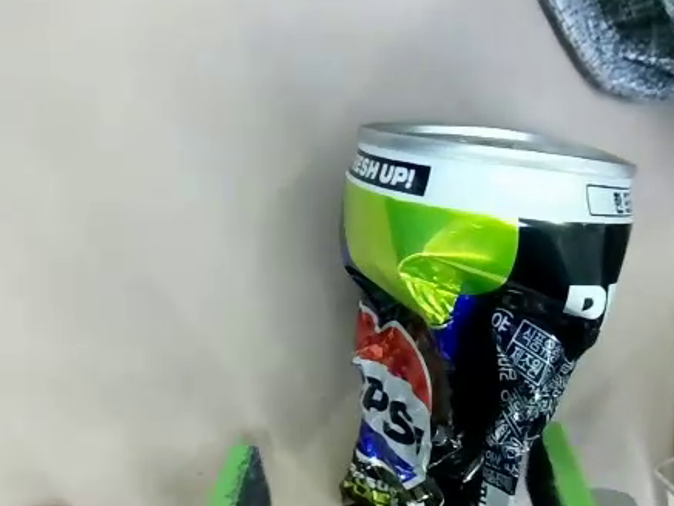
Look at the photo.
Give me the range from the camera to the dark silvery-black crushed can at (481, 375). (in inches) Format: JSON
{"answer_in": 3.8}
Give me the range from the camera to the spot at (417, 338). (in inches) Format: JSON
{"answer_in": 4.1}
Give me the range from the camera to the spot at (65, 76). (in inches) Format: JSON
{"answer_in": 5.1}
